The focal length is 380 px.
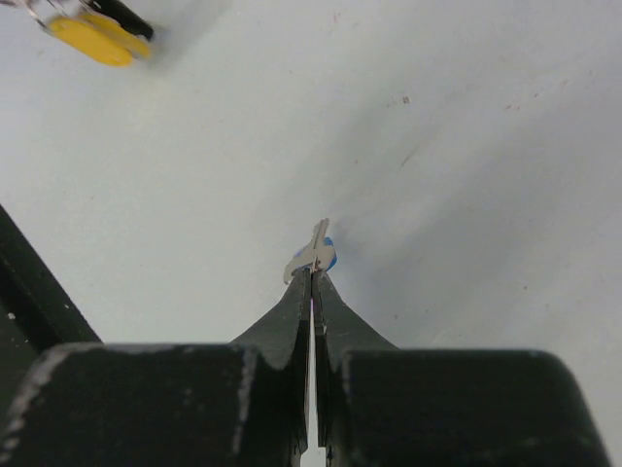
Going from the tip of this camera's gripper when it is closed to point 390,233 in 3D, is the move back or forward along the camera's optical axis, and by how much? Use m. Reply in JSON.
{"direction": "forward", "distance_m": 0.071}

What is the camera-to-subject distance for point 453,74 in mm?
220

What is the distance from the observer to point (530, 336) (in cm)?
20.2

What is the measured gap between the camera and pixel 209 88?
0.820ft

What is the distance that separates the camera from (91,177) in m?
0.263

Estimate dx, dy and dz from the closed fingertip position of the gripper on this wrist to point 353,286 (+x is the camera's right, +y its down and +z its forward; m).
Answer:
(0.023, 0.013, 0.073)

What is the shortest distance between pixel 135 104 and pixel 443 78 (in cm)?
20.3

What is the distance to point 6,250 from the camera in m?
0.279

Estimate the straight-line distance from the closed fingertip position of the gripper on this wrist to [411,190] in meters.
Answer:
0.100

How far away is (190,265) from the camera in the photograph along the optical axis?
24.4 centimetres

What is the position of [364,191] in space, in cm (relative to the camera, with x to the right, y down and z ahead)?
(2.9, -2.6, 22.5)

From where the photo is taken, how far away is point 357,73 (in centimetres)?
23.1

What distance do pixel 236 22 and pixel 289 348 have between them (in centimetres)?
24.3

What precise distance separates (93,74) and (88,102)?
0.021 metres

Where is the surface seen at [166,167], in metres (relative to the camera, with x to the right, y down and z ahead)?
(-0.099, -0.045, 0.252)

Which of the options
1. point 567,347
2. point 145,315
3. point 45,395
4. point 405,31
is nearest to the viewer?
point 45,395

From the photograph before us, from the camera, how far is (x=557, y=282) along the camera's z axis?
0.201 m

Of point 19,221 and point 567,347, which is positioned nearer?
point 567,347

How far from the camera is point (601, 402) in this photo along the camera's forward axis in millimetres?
194

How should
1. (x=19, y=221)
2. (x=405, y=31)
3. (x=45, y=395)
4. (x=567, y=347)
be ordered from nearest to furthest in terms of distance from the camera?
(x=45, y=395) < (x=567, y=347) < (x=405, y=31) < (x=19, y=221)

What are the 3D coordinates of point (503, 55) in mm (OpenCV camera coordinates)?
(108, -103, 215)

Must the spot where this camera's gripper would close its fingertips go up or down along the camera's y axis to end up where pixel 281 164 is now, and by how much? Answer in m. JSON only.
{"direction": "up", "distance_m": 0.061}

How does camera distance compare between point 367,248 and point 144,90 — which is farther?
point 144,90

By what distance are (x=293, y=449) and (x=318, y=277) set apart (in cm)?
6.4

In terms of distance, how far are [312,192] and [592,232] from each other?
0.154 meters

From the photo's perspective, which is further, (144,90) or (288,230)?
(144,90)

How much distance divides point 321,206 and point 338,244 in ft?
0.083
